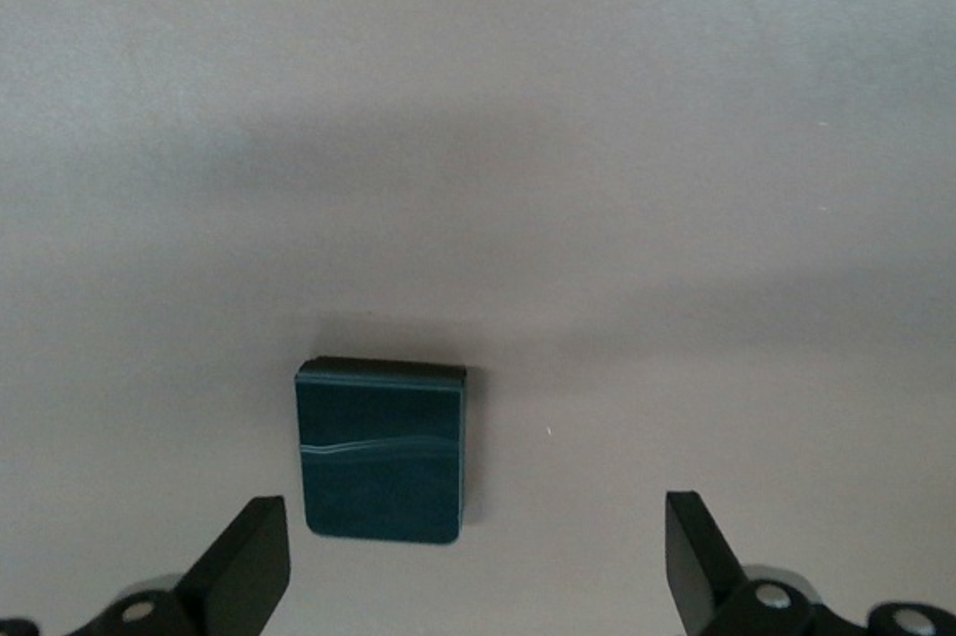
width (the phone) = 7 cm.
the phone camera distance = 28 cm.
